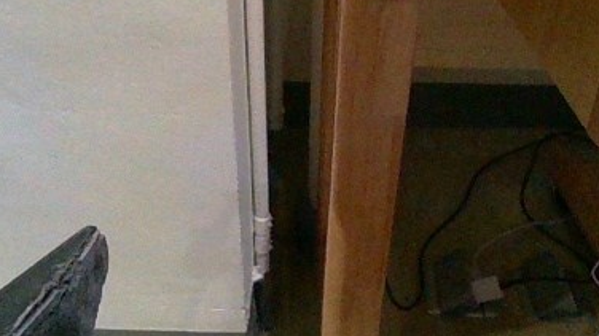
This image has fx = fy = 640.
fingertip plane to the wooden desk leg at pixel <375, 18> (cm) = 22.3
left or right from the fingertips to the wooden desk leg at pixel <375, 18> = right
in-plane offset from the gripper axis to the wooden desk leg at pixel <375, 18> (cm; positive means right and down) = (2.8, 4.5)
